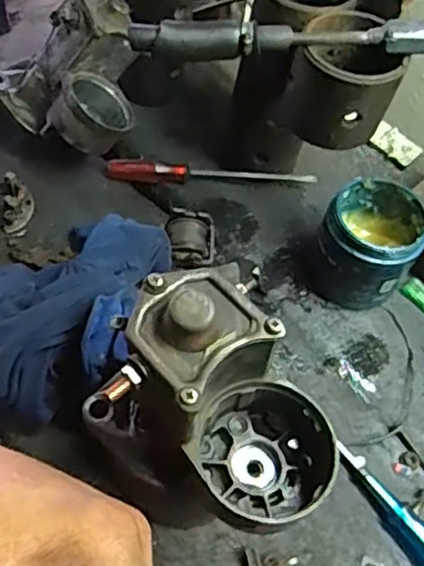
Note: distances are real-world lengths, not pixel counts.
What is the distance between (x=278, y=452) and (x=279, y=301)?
26.9cm

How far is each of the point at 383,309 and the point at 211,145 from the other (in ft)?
0.936

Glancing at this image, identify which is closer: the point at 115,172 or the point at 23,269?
the point at 23,269

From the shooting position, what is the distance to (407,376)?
2.058 ft

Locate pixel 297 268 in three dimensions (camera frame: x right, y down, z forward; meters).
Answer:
(0.089, -0.016, 0.672)

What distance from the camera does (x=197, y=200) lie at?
0.713 meters

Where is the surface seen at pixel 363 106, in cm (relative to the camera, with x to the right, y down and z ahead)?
(12.3, -14.6, 52.2)

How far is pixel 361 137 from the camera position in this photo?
1.836 ft

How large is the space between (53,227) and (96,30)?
0.213m

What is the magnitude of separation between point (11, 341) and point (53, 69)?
31.6cm

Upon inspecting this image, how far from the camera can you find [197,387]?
0.316 m

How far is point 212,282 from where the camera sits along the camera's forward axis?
35.0 cm

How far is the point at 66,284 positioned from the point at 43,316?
0.034m

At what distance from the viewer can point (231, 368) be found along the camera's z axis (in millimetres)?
353

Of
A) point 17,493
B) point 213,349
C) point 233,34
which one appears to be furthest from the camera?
point 233,34

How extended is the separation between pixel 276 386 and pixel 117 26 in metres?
0.427

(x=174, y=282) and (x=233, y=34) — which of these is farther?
(x=233, y=34)

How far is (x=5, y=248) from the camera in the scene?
2.138 feet

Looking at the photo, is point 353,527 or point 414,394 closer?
point 353,527

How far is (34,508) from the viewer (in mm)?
204

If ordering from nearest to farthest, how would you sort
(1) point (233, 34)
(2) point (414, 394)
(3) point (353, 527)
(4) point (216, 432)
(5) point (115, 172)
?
1. (4) point (216, 432)
2. (1) point (233, 34)
3. (3) point (353, 527)
4. (2) point (414, 394)
5. (5) point (115, 172)

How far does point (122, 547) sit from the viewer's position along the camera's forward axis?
0.202m

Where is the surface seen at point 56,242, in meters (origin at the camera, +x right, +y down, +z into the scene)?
(-0.168, -0.044, 0.663)
